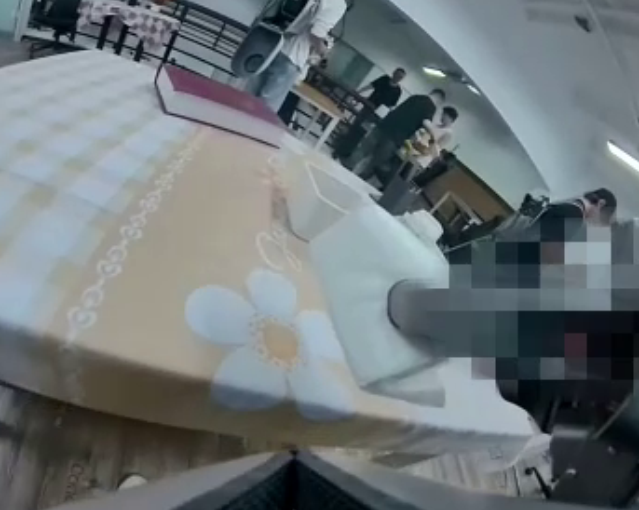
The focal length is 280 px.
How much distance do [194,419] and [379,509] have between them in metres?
0.21

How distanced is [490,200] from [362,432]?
17.040ft

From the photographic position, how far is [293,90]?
2.44 meters

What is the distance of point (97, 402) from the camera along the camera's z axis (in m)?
0.17

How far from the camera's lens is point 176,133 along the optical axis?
16.87 inches

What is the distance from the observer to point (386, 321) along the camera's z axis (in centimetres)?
14.2

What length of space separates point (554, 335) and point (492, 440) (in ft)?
1.59

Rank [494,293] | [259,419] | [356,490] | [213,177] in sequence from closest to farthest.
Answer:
1. [356,490]
2. [494,293]
3. [259,419]
4. [213,177]

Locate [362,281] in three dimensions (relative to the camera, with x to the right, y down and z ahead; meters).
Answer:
(0.024, 0.015, 0.157)

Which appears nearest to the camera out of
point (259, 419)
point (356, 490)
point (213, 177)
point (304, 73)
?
point (356, 490)

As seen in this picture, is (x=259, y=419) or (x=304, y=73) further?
(x=304, y=73)

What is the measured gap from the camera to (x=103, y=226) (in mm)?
211

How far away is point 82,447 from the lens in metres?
0.49

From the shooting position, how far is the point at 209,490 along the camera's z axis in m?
0.06

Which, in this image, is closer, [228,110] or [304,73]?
[228,110]

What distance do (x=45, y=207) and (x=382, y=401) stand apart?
37.0cm

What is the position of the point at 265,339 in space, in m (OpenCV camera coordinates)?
(-0.047, 0.072, 0.231)

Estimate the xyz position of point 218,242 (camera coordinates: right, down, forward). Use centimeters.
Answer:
(-10.5, -1.5, 28.9)

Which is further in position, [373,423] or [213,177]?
[213,177]

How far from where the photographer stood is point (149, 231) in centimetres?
24.0

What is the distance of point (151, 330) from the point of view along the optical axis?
173 mm

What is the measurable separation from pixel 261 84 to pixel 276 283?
2306 mm

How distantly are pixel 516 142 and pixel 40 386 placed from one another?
5.73 metres
